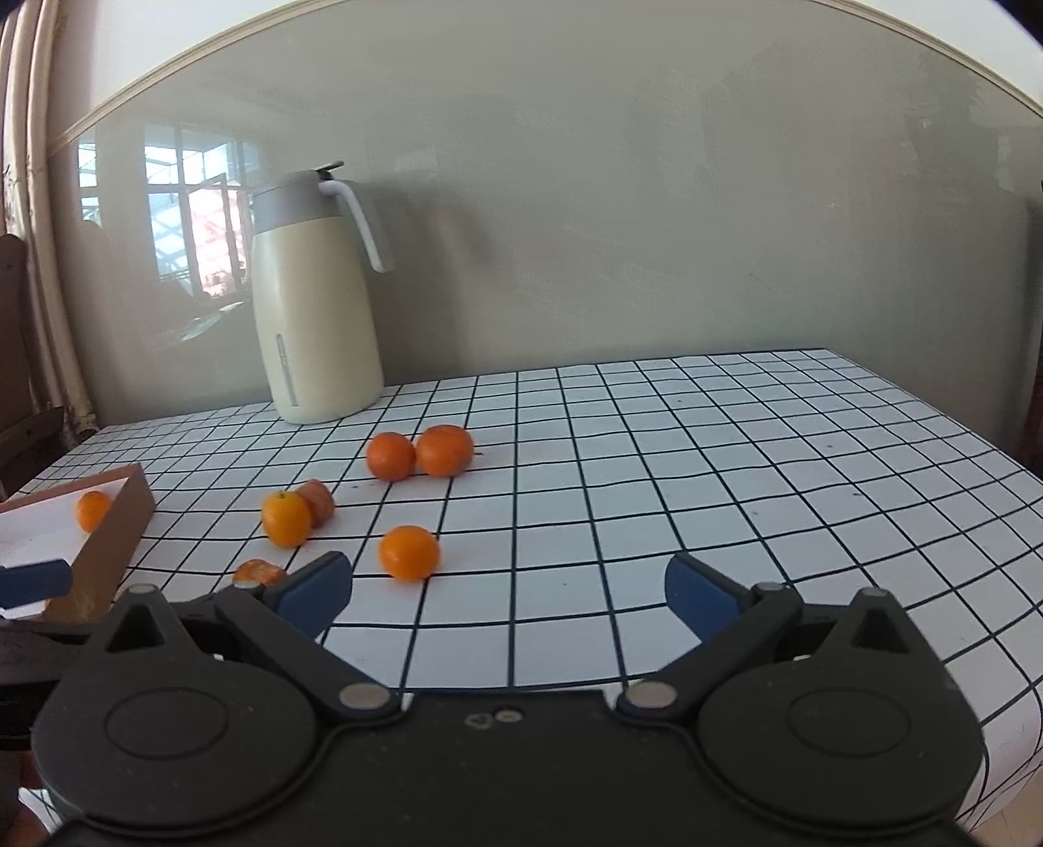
If the image centre were the origin and the x-axis pointed right, would the small orange at (x=284, y=510)'s x value be positive or negative?
negative
Using pixel coordinates with the origin at the top-left corner, does the small orange at (x=284, y=510) have a smaller x value than the round orange at (x=443, y=448)?
yes
Suppose you tipped the photo onto its side so its top edge faced right. Which of the small orange at (x=284, y=510) or the cream thermos jug would sit nearer the left edge?
the small orange
Would the cream thermos jug be right of centre in a horizontally flipped copy of this image?
yes
Would the small orange at (x=284, y=510) need a longer hook than the cream thermos jug to pull it in to the camera?
no
Viewing this photo on a small screen that starts at the top and scrolls down, which of the small orange at (x=284, y=510) or the cream thermos jug comes into view first?
the cream thermos jug
